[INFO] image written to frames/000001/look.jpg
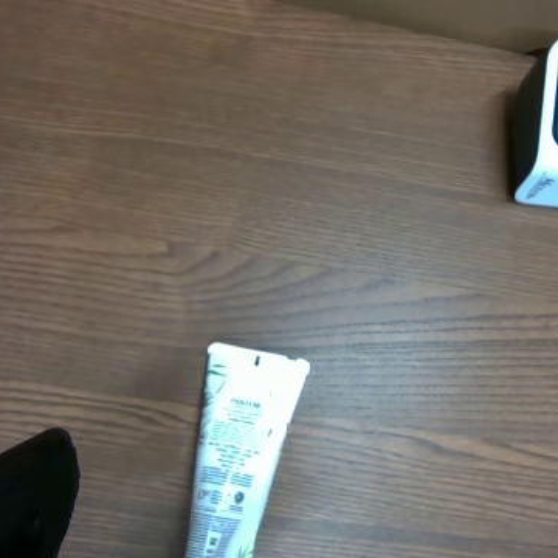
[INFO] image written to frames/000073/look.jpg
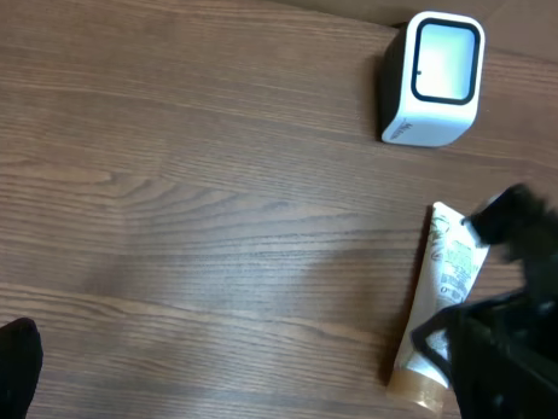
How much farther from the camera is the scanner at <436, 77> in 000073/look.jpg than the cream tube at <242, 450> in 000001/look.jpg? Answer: 61 mm
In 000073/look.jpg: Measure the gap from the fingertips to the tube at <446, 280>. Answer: Approximately 391 mm
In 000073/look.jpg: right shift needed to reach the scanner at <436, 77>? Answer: Yes
